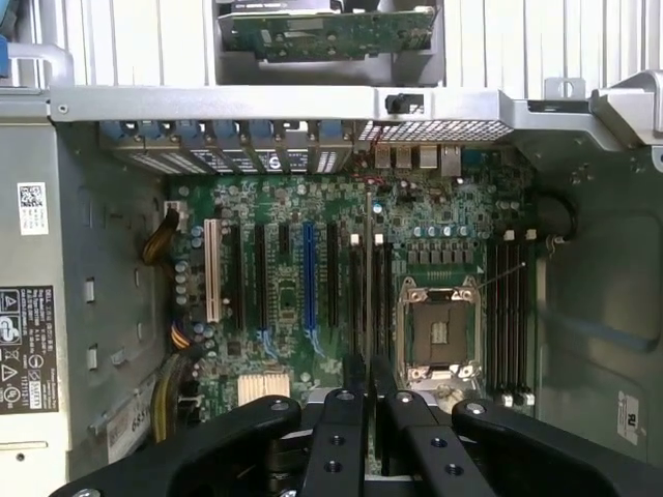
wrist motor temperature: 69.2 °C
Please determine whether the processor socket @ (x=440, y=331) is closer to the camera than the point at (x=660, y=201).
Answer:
no
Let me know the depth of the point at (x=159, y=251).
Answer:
287 mm
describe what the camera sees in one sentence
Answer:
A black gripper reaches over the inside of a desktop computer, with a green motherboard, expansion slots, memory slots and a processor socket in view.
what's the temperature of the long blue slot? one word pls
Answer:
Unknown
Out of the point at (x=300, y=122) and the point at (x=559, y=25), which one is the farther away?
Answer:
the point at (x=559, y=25)
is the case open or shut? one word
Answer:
Open
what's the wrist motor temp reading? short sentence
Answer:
The wrist motor temperature reads 69.2 °C.
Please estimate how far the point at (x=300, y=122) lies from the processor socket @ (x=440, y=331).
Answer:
236 mm
